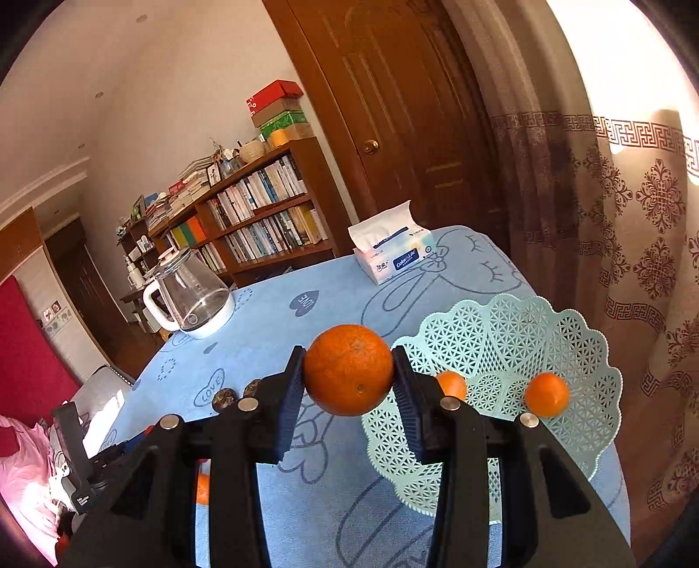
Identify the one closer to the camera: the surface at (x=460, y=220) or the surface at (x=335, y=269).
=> surface at (x=335, y=269)
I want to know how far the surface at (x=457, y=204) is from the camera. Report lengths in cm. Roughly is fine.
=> 119
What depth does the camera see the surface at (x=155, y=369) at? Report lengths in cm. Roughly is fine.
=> 48
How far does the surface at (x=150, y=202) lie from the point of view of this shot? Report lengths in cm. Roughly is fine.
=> 176
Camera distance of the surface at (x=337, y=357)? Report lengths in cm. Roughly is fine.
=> 10
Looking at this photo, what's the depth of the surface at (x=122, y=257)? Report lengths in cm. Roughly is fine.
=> 277
